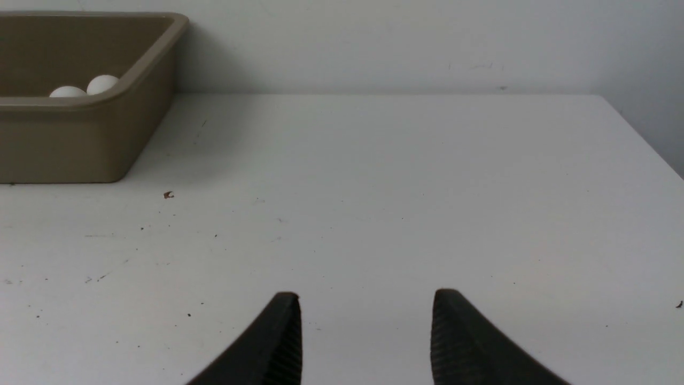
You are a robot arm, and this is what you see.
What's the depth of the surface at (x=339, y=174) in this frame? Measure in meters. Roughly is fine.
0.45
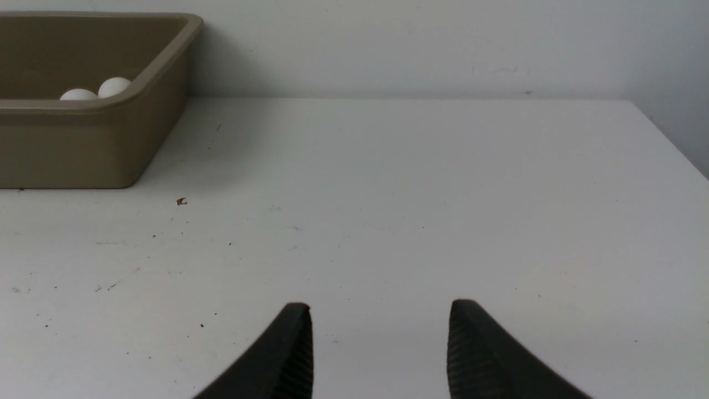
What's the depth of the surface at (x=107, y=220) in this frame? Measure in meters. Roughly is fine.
0.40
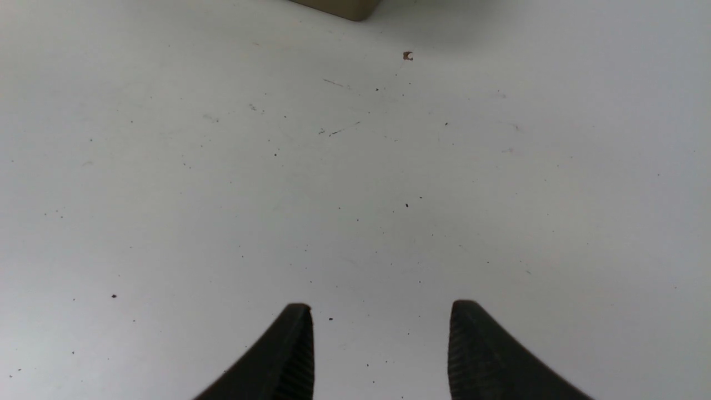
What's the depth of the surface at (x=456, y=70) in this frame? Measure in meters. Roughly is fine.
0.39
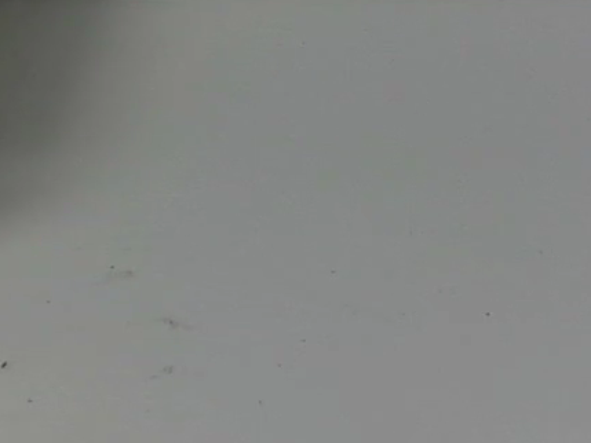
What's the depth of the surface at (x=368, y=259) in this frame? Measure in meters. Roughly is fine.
0.42
